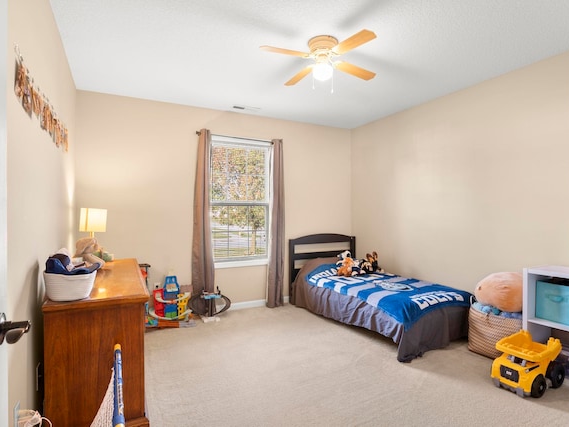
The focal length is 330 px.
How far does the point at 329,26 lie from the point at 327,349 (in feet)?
9.08

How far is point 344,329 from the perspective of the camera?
3702mm

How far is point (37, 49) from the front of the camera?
1851 mm

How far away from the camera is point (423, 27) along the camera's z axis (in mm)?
2356

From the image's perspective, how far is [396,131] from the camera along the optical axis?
4.45 metres

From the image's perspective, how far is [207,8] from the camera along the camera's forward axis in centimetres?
219

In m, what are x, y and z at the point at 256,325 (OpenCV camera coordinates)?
(-0.32, 1.30, 3.85)

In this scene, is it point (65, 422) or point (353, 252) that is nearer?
point (65, 422)

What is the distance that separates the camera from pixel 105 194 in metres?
3.76

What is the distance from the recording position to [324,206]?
5112 mm

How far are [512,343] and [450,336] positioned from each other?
0.66 meters

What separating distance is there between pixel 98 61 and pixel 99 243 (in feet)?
6.18

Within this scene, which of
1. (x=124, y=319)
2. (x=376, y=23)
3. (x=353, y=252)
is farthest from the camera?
(x=353, y=252)

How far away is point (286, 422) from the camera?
2088 millimetres

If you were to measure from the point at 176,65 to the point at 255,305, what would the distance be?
3094 millimetres

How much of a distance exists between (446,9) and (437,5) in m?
0.09

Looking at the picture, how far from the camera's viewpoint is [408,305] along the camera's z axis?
3.03 m

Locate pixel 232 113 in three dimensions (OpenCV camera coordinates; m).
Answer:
(-0.70, -1.34, 4.46)

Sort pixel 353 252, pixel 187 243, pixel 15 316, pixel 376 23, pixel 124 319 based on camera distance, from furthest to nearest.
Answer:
1. pixel 353 252
2. pixel 187 243
3. pixel 376 23
4. pixel 124 319
5. pixel 15 316

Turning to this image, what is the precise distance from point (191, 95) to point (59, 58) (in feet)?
4.66

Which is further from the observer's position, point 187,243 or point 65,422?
point 187,243

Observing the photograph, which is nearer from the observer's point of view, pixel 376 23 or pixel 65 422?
pixel 65 422

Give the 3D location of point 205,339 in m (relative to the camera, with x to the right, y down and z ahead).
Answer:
(-0.81, 1.30, 3.44)
